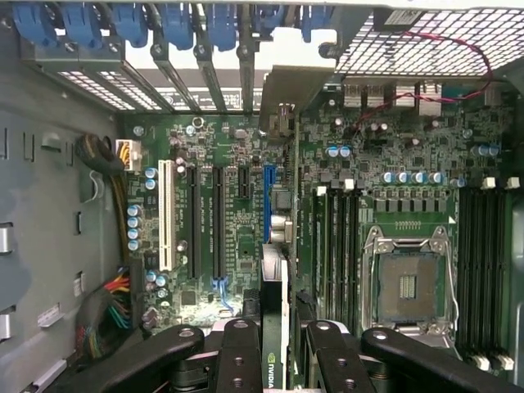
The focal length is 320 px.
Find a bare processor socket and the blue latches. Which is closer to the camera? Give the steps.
Bare processor socket: pixel (407, 283), depth ≈ 26.8 cm
Blue latches: pixel (176, 20), depth ≈ 13.5 cm
Comparison: 13.5 < 26.8
Closer to the camera: blue latches
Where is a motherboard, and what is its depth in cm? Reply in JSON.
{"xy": [393, 139], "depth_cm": 26.5}
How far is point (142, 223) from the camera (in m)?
0.258
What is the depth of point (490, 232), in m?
0.269
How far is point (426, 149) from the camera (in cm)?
26.6
